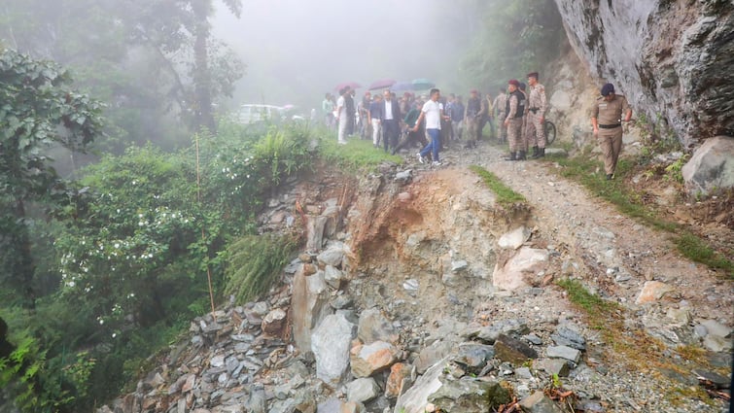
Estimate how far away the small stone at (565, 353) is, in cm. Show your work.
Edge pixels: (546, 349), (580, 357)
Physical size ≈ 34.0 cm
Size in the image = √((580 - 546)² + (357 - 349)²) = 35 px
Focal length ≈ 380 px
Distance from the camera = focal length × physical size / size in the image = 380 × 34.0 / 35 = 369.1 cm
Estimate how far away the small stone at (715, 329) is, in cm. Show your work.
Edge pixels: (700, 321), (730, 335)
Physical size ≈ 32.5 cm
Size in the image = √((730 - 700)² + (335 - 321)²) = 33 px
Distance from the camera = focal length × physical size / size in the image = 380 × 32.5 / 33 = 374.2 cm
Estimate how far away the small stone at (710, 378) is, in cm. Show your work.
Edge pixels: (694, 373), (730, 382)
Physical size ≈ 31.2 cm
Size in the image = √((730 - 694)² + (382 - 373)²) = 37 px
Distance from the camera = focal length × physical size / size in the image = 380 × 31.2 / 37 = 320.4 cm
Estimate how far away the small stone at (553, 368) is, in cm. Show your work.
Edge pixels: (538, 366), (569, 368)
Physical size ≈ 28.3 cm
Size in the image = √((569 - 538)² + (368 - 366)²) = 31 px
Distance from the camera = focal length × physical size / size in the image = 380 × 28.3 / 31 = 346.9 cm
